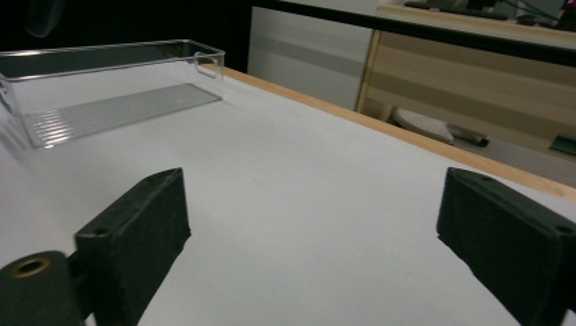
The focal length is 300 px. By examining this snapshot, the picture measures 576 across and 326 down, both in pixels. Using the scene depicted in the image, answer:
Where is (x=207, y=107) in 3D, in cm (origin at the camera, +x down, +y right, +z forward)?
(-8.1, -11.8, 43.6)

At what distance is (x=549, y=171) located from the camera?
1.725 meters

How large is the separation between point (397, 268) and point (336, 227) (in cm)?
5.7

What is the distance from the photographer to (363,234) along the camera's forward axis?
248mm

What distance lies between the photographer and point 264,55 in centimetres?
177.4

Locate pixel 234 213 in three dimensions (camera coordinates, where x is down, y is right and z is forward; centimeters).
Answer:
(4.4, -4.5, 25.2)

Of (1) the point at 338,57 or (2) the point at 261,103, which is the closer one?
(2) the point at 261,103

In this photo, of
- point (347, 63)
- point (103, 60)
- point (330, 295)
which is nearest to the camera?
point (330, 295)

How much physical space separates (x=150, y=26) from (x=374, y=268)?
129.1 centimetres

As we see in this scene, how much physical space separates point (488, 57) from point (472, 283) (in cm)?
125.6

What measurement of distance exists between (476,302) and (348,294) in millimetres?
90

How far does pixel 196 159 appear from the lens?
31.6 centimetres

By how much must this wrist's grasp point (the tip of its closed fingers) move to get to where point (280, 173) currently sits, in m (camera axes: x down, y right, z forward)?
(0.005, -0.016, 0.199)

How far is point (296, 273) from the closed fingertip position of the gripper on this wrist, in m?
0.119

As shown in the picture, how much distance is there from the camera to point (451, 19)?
1.173 metres

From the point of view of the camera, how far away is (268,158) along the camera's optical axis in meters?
0.335

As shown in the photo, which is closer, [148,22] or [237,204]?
[237,204]

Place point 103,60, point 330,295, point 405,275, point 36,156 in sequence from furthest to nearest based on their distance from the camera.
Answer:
1. point 103,60
2. point 36,156
3. point 405,275
4. point 330,295

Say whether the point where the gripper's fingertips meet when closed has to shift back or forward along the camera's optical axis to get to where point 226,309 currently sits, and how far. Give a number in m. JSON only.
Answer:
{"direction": "forward", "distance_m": 0.067}

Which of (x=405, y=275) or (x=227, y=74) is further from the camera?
(x=227, y=74)

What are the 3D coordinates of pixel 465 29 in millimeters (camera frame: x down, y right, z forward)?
(-527, 701, 1154)

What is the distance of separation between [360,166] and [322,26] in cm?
134.2

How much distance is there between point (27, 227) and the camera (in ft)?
0.704

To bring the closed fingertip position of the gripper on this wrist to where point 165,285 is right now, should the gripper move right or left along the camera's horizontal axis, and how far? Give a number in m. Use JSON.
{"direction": "left", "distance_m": 0.087}

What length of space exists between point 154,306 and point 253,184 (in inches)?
5.51

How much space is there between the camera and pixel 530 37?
3.406 feet

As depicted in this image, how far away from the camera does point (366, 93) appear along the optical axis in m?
1.522
